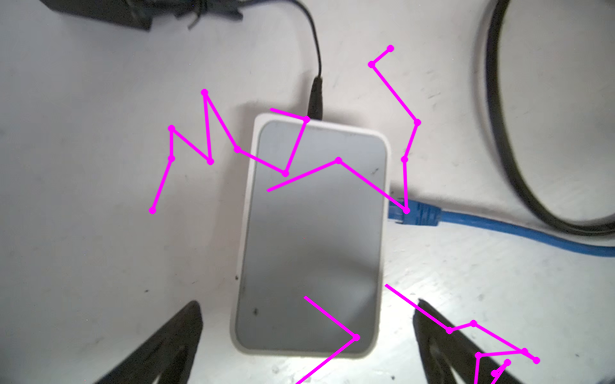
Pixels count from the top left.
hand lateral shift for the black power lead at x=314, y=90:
Right 6 mm.
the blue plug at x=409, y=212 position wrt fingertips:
Right 56 mm, up 25 mm, forward 35 mm.
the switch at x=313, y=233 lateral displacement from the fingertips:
Right 4 mm.
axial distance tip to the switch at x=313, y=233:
21 mm.
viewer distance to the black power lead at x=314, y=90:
121 mm.
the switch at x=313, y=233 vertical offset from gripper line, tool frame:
Up 24 mm.
